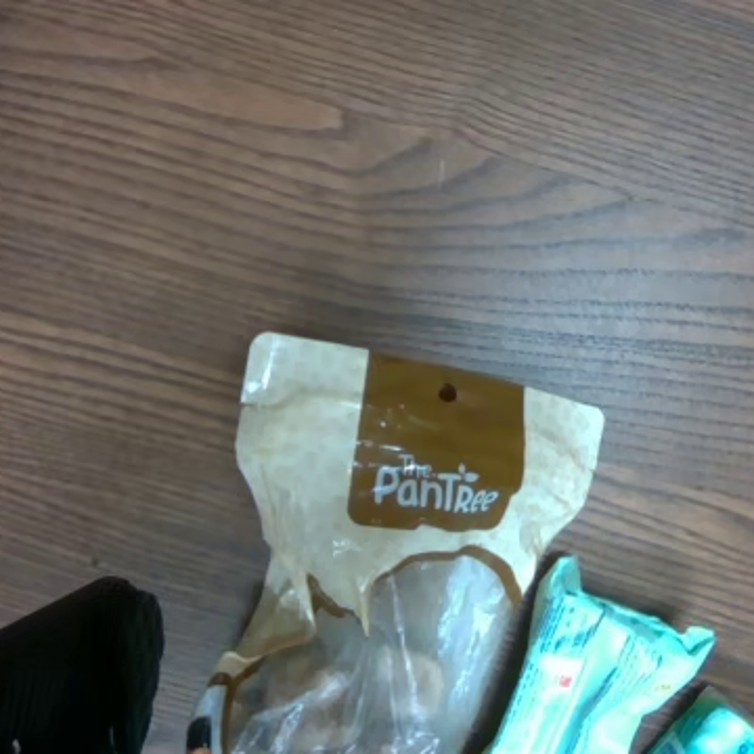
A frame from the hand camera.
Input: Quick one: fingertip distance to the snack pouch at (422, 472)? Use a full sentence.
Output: The gap from the gripper tips to the snack pouch at (422, 472) is around 157 mm.
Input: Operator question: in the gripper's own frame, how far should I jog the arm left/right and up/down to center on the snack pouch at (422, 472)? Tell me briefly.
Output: Shift 19 mm to the left and 69 mm down.
